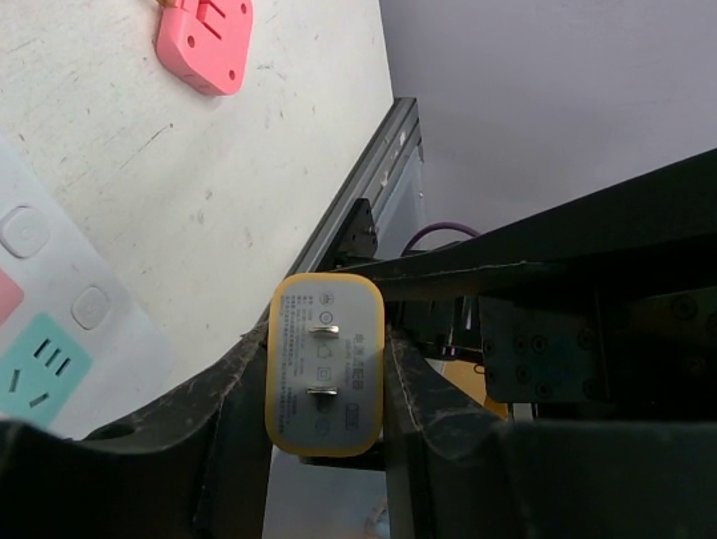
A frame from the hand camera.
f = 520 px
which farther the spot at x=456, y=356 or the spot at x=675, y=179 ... spot at x=456, y=356
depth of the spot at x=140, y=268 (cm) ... 26.7
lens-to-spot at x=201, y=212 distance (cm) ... 30.8
